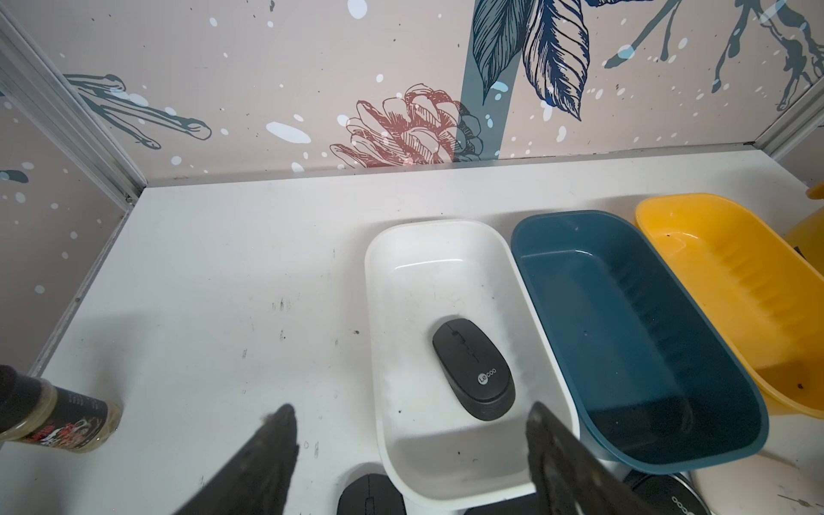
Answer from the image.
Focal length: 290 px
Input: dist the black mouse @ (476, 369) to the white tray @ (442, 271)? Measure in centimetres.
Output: Approx. 13.0 cm.
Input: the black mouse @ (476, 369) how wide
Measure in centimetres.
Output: Approx. 5.8 cm.
